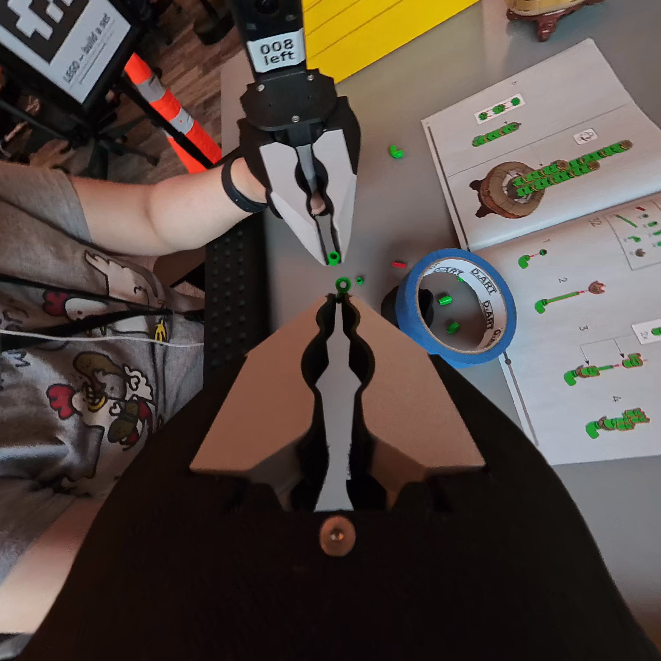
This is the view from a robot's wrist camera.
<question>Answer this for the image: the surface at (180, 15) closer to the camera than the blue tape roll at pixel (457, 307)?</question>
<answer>no</answer>
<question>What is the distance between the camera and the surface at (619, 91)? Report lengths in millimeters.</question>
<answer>Seen from the camera, the surface at (619, 91) lies at a depth of 272 mm.</answer>
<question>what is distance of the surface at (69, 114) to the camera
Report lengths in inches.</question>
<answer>The depth of the surface at (69, 114) is 70.2 in.</answer>
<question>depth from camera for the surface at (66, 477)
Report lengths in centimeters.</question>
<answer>The surface at (66, 477) is at a depth of 29.4 cm.</answer>
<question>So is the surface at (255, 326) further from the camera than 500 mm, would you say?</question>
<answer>no</answer>
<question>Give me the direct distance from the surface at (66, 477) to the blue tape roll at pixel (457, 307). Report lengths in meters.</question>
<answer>The segment joining the surface at (66, 477) and the blue tape roll at pixel (457, 307) has a length of 0.397 m.</answer>
